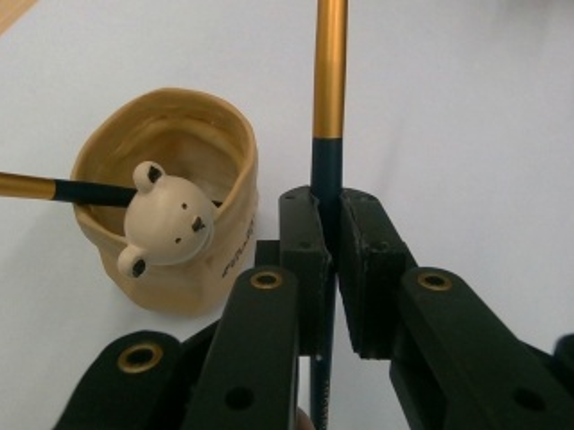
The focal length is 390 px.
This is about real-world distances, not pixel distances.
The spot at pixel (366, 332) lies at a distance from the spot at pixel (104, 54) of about 28.6 cm.
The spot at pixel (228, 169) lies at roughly 19.6 cm from the camera.
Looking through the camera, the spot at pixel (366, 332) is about 7.4 cm away.
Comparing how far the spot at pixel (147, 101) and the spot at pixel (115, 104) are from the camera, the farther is the spot at pixel (115, 104).
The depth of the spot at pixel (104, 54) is 27.8 cm.
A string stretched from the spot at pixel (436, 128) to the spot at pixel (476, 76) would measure 6.6 cm.
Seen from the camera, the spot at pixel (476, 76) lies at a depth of 29.4 cm.
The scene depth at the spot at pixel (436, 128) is 26.9 cm.
